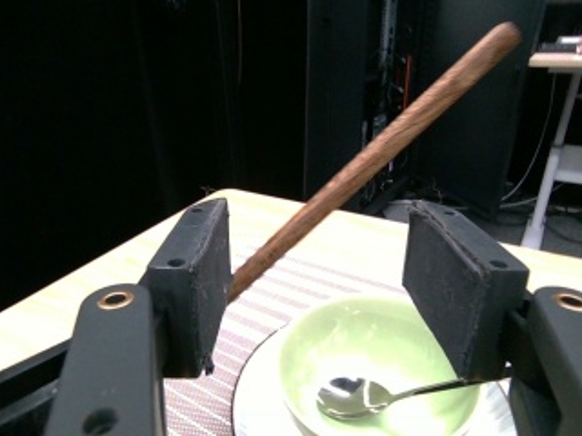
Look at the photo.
The spot at (x=486, y=91) and the spot at (x=371, y=131) differ in depth, and the closer of them is the spot at (x=486, y=91).
In the depth comparison of the spot at (x=406, y=95) and the spot at (x=119, y=53), the closer one is the spot at (x=119, y=53).
From the viewpoint of this photo, the spot at (x=390, y=282) is forty-two centimetres away.
From the look of it, the spot at (x=79, y=193) is one hundred fourteen centimetres from the camera.
